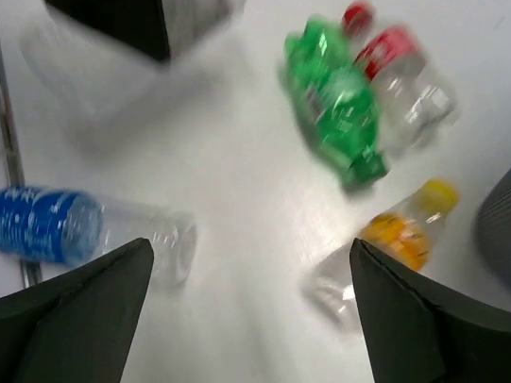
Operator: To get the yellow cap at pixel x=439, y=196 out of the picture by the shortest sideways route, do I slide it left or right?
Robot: right
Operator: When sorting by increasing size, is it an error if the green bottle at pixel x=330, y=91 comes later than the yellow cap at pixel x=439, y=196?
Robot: no
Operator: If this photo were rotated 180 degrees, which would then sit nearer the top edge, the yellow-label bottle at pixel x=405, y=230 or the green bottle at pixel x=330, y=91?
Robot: the yellow-label bottle
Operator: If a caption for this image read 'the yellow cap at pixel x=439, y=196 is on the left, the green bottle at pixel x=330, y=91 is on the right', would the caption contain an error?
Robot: yes
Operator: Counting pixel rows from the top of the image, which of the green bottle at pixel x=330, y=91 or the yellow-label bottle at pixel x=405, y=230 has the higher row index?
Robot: the yellow-label bottle
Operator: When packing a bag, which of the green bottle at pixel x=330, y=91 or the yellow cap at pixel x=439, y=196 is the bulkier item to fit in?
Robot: the green bottle
